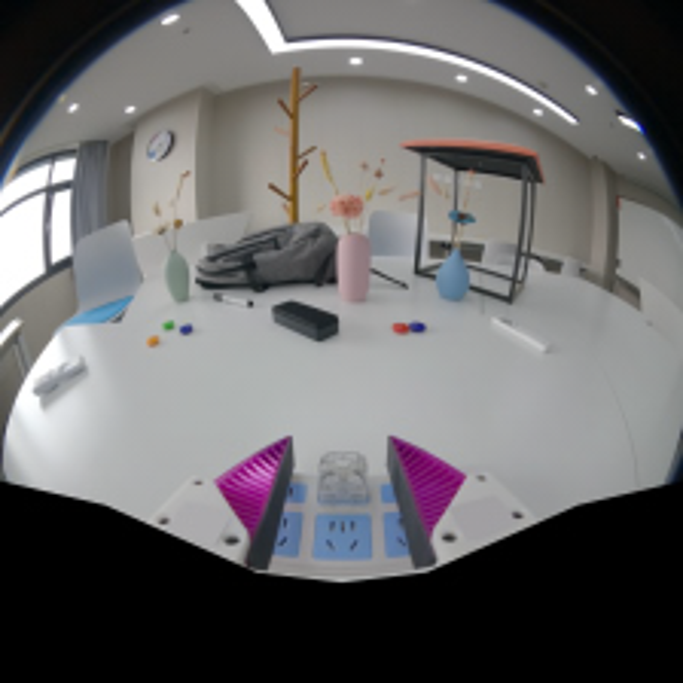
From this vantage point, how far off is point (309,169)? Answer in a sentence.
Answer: That's 243.1 centimetres.
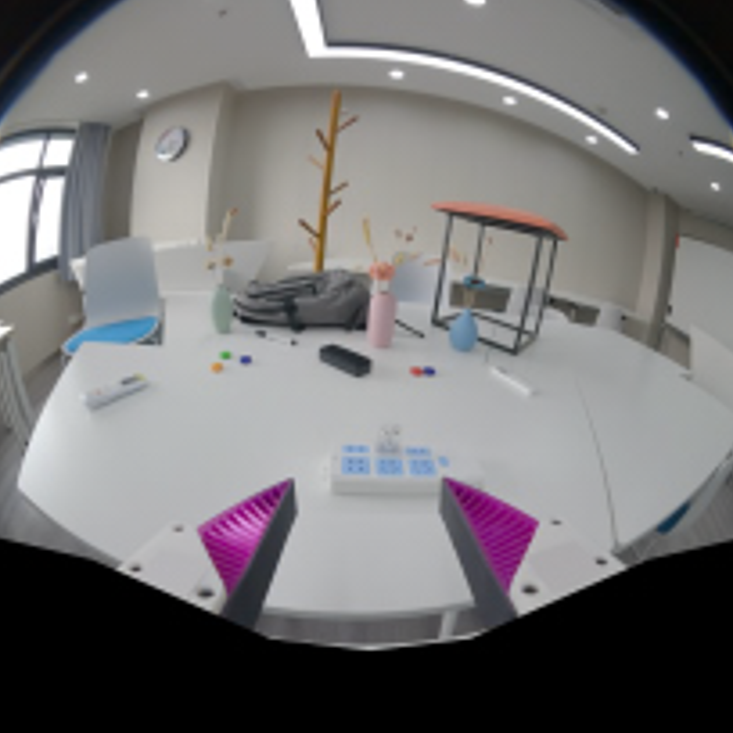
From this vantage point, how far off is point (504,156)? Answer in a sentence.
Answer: That's 258.5 centimetres.
